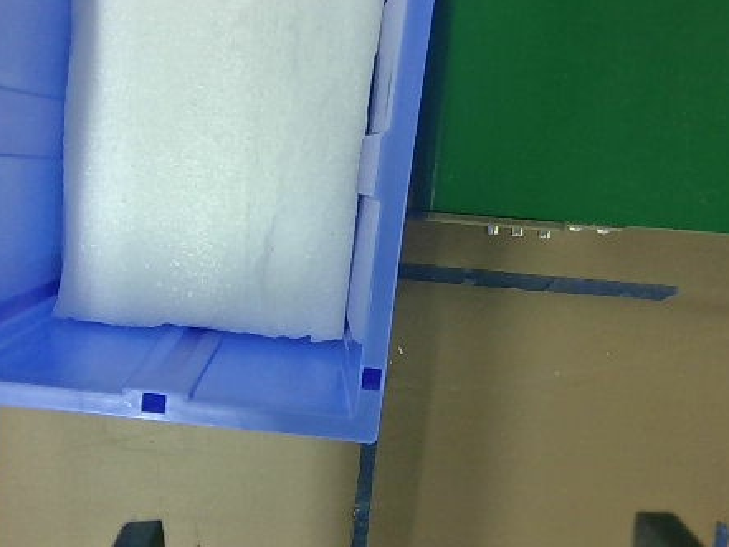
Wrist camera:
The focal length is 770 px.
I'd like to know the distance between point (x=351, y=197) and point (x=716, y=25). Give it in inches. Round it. Close to 8 inches.
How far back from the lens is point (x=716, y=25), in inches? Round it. 16 inches.
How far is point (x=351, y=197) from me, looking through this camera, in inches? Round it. 17 inches.
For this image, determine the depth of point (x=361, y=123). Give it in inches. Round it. Roughly 17 inches from the viewpoint.
